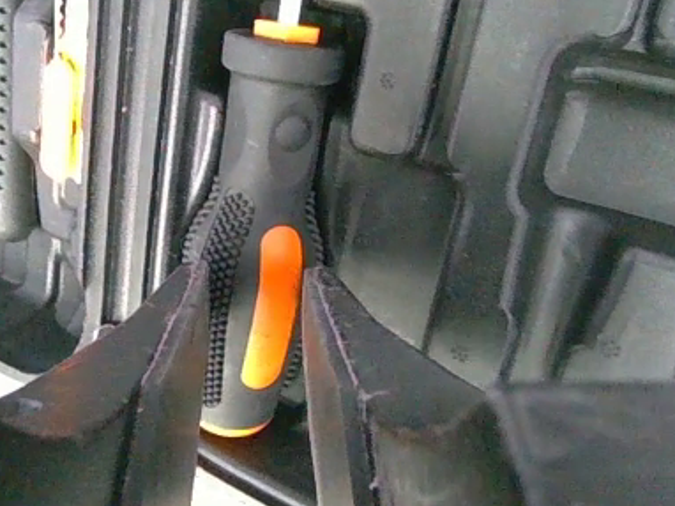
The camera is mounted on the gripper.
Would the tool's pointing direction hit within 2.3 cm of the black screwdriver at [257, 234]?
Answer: yes
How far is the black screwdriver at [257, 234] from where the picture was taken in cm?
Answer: ~14.4 cm
